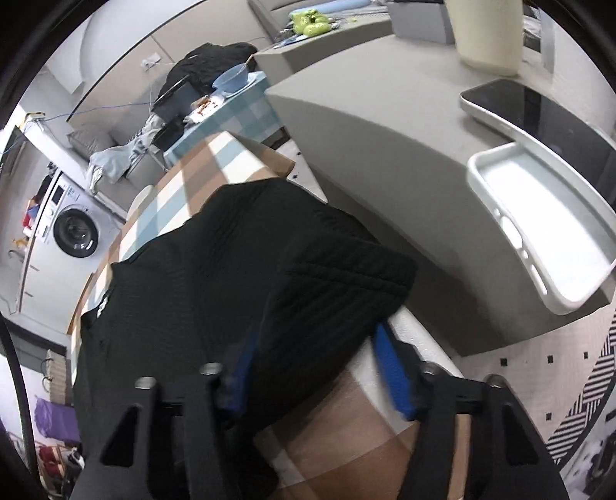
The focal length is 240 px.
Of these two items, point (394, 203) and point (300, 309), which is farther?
point (394, 203)

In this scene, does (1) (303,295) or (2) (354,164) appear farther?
(2) (354,164)

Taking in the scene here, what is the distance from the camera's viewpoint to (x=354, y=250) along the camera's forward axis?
0.383 feet

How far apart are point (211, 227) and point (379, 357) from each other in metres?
0.175

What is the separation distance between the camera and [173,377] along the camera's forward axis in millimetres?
154

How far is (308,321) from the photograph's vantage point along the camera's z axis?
0.112 metres

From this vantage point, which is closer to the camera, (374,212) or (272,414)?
(272,414)

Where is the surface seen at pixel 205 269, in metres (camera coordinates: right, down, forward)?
(-0.100, 0.003, 0.192)

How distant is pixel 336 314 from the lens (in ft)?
0.378

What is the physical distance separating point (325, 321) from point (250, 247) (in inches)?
4.06

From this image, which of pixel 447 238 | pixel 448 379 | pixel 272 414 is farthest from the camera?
pixel 447 238

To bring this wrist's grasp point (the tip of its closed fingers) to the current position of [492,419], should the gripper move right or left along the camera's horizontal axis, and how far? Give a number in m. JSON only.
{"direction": "right", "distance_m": 0.055}

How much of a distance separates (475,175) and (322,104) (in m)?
0.150

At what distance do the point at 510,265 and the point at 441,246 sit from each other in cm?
7.5

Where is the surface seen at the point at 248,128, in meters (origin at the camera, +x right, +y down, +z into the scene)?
(-0.321, -0.633, 0.927)

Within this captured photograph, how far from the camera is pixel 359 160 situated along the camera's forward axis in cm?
19.6

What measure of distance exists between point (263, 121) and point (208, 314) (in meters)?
1.060

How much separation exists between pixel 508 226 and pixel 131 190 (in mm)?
2159

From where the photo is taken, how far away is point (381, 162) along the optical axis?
0.169m

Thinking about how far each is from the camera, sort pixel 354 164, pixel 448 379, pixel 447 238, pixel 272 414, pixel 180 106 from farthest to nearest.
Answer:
pixel 180 106 > pixel 354 164 > pixel 447 238 > pixel 272 414 > pixel 448 379

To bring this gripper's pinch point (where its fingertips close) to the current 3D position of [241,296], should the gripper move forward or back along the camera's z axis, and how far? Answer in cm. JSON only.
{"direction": "forward", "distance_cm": 4.2}

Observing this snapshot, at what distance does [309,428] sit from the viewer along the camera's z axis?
120 millimetres

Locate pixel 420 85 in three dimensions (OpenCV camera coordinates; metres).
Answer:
(0.084, -0.148, 0.140)

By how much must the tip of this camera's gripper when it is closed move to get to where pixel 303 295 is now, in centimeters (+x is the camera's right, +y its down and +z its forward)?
(-0.8, -2.2, -1.7)

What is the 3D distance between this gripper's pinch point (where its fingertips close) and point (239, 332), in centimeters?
6.7

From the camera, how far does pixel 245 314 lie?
164 mm

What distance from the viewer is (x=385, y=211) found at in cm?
23.1
